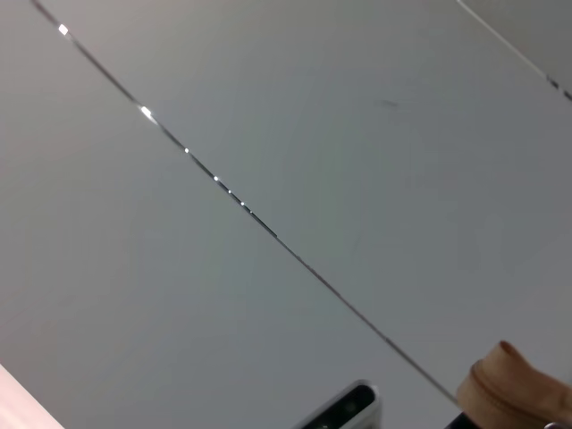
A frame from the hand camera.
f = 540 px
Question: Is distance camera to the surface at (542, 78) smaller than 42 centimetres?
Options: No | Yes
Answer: No

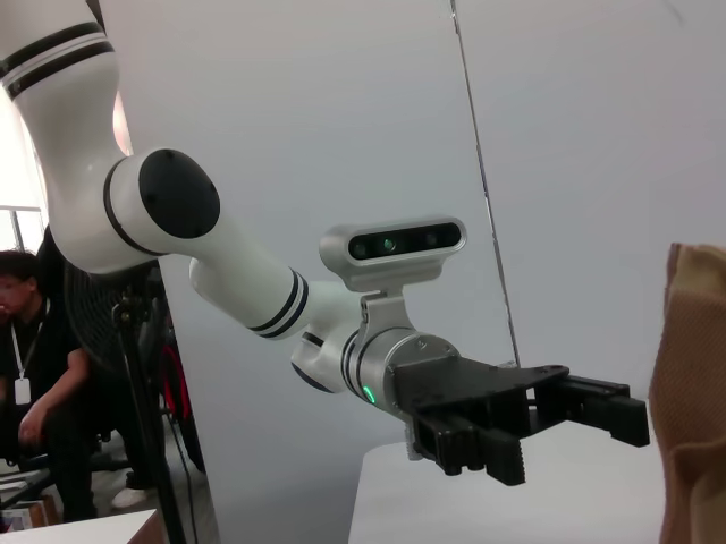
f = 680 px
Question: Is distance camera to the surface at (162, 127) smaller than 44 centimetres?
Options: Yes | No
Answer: No

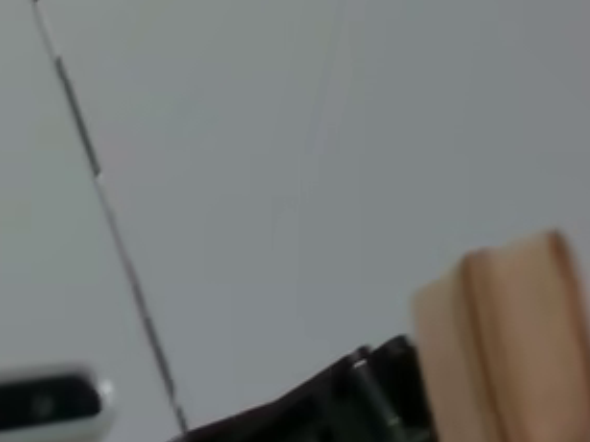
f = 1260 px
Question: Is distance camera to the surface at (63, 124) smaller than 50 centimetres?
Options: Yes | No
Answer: No

